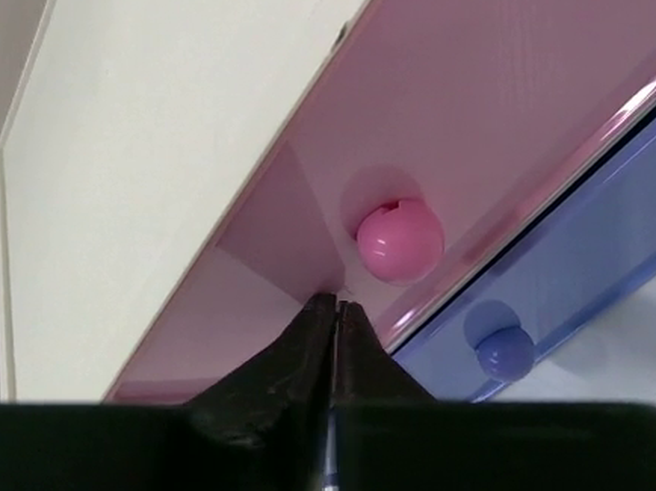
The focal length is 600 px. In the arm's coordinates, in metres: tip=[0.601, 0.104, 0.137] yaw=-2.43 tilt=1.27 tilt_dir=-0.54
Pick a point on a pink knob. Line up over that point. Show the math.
Pink knob: pixel (399, 239)
Spot straight below the gripper: (334, 312)
Offset right in the image ≈ 0.032 m
Offset up in the image ≈ 0.012 m
Image right, in the arm's axes = (cos(yaw), sin(yaw)) = (cos(-2.43), sin(-2.43)) = (-0.757, -0.653)
Image up, in the arm's axes = (-sin(yaw), cos(yaw)) = (0.653, -0.757)
Move = offset right × image right + offset up × image up = 0.032 × (-0.757, -0.653) + 0.012 × (0.653, -0.757) = (-0.016, -0.030) m
New position = tip + move = (0.601, 0.104) + (-0.016, -0.030) = (0.585, 0.074) m
Length of the move = √((-0.016)² + (-0.030)²) = 0.034 m
Lined up to begin with (within 0.02 m)? 0.034 ≥ 0.02, so no
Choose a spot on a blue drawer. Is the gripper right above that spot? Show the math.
Blue drawer: pixel (647, 209)
Spot straight below the gripper: (334, 312)
Offset right in the image ≈ 0.053 m
Offset up in the image ≈ 0.031 m
Image right, in the arm's axes = (cos(yaw), sin(yaw)) = (cos(-2.43), sin(-2.43)) = (-0.757, -0.653)
Image up, in the arm's axes = (-sin(yaw), cos(yaw)) = (0.653, -0.757)
Move = offset right × image right + offset up × image up = 0.053 × (-0.757, -0.653) + 0.031 × (0.653, -0.757) = (-0.020, -0.058) m
New position = tip + move = (0.601, 0.104) + (-0.020, -0.058) = (0.581, 0.046) m
Length of the move = √((-0.020)² + (-0.058)²) = 0.061 m
Lined up (within 0.02 m)? 0.061 ≥ 0.02, so no
